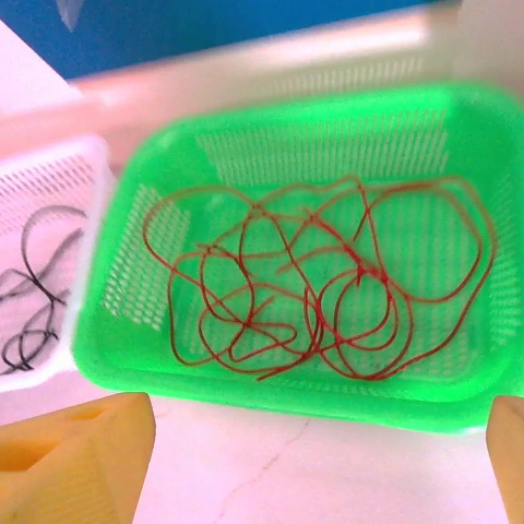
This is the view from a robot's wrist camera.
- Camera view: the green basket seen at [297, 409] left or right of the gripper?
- Left.
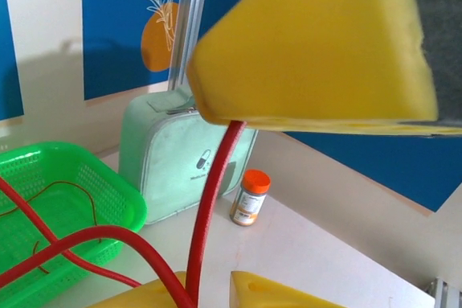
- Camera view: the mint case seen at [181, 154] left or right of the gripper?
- Left.
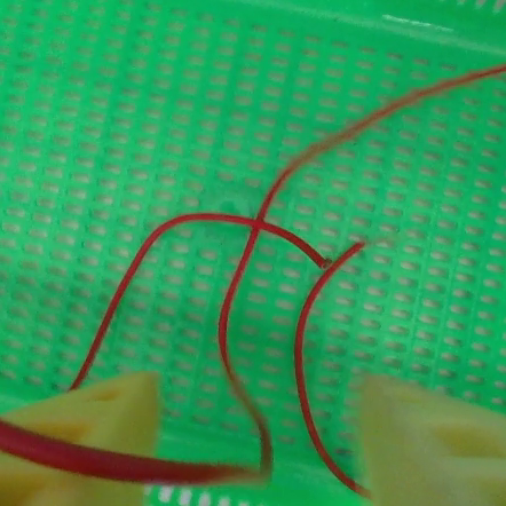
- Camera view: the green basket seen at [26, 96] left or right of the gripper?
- Left.
